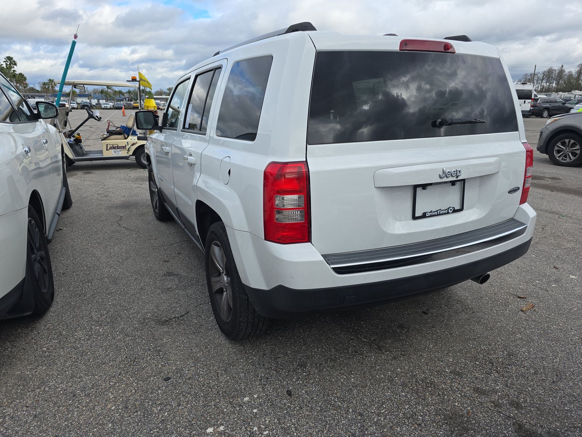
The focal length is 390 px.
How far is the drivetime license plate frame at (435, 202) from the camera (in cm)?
173.8
